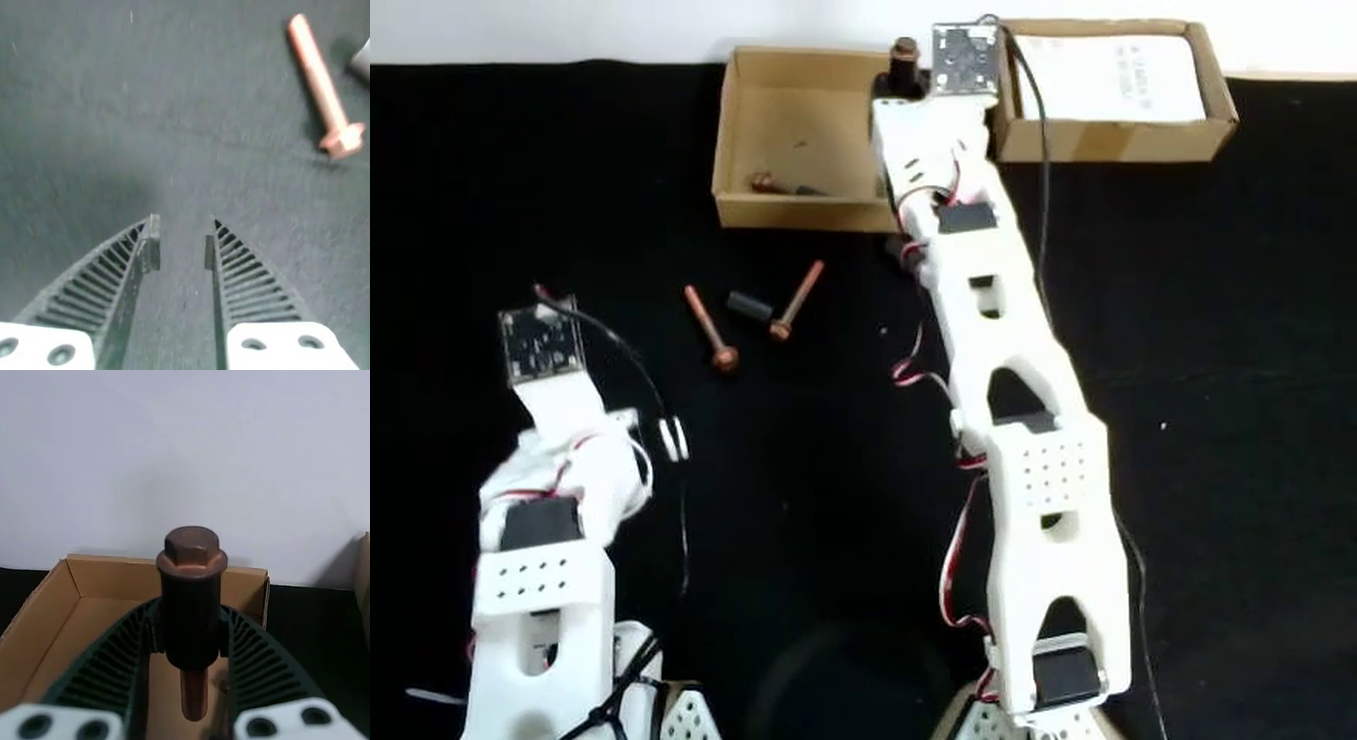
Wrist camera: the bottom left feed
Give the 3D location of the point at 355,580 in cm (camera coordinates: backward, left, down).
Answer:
(-25.9, -13.1, 2.0)

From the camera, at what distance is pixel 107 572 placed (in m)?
0.268

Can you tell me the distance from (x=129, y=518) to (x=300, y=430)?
14.2 cm

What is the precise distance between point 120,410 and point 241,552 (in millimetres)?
133

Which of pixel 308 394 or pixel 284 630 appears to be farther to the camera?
pixel 284 630

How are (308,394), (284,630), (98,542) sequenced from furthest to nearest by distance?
(98,542)
(284,630)
(308,394)

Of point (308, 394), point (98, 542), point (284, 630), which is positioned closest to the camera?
point (308, 394)

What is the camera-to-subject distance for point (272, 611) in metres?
0.262

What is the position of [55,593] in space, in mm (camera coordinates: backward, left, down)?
(-257, 92, 27)

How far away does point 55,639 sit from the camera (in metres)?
0.256

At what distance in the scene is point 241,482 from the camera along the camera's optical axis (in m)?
0.239

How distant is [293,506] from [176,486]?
86mm

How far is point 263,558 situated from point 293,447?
0.092 metres

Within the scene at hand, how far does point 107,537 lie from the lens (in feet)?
0.965

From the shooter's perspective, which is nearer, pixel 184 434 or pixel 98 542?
pixel 184 434

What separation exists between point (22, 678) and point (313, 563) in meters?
0.218

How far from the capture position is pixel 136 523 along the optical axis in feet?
0.919

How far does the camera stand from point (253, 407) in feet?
0.680

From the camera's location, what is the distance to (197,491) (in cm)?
25.0

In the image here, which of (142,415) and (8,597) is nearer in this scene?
(142,415)

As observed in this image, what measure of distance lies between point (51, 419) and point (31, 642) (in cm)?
14.7

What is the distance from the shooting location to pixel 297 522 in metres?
0.249

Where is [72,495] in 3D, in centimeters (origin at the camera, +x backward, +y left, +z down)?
(-27.7, 8.7, -4.6)
